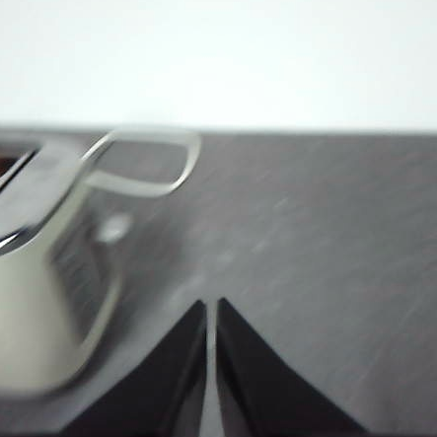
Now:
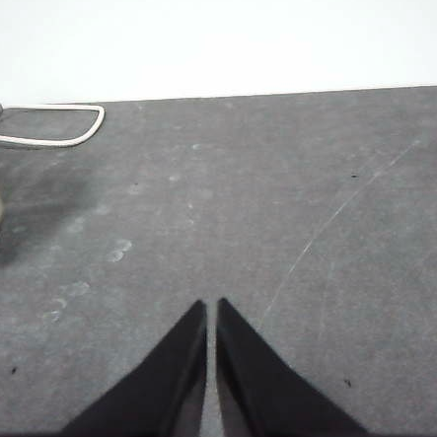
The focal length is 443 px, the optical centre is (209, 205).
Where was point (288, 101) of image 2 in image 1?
[374, 144]
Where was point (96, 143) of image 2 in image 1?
[188, 189]
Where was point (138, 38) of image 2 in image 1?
[229, 79]
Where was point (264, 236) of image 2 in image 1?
[345, 335]
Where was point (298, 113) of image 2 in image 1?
[384, 165]
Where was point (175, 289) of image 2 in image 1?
hidden
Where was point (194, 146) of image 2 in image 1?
[279, 204]
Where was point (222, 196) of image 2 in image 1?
[306, 277]
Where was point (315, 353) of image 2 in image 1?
out of view
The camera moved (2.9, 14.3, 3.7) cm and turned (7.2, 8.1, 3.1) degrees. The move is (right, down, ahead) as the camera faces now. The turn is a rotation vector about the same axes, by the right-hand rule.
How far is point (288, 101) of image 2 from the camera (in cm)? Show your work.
Same point in image 1: (374, 144)
Lens distortion: small
With the camera's turn undone = (374, 144) rotated by (-7.2, -8.1, -3.1) degrees = (303, 195)
Shift in y = 195 − 101 = 94 px
Pixels from centre = 195 − 205 = -10 px
Depth = (focal length × move down − pixels from centre × move ahead) / shift = (443 × 14.3 − (-10) × 3.7) / 94 = (6334.9 − (-37)) / 94 = 6371.9 / 94 = 67.8 cm
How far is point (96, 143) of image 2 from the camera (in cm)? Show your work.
Same point in image 1: (188, 189)
Lens distortion: small
With the camera's turn undone = (188, 189) rotated by (-7.2, -8.1, -3.1) degrees = (125, 248)
Shift in y = 248 − 143 = 105 px
Pixels from centre = 248 − 205 = 43 px
Depth = (focal length × move down − pixels from centre × move ahead) / shift = (443 × 14.3 − 43 × 3.7) / 105 = (6334.9 − 159.1) / 105 = 6175.8 / 105 = 58.8 cm
